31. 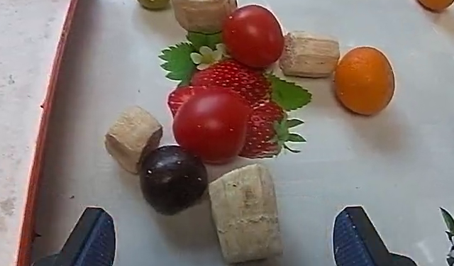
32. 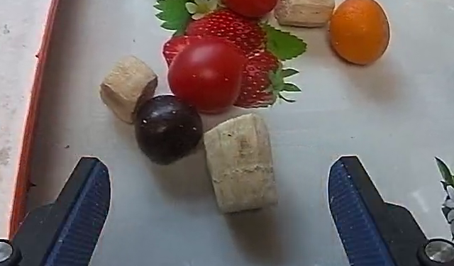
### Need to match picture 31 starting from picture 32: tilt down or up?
up

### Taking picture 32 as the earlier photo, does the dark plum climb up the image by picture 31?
no

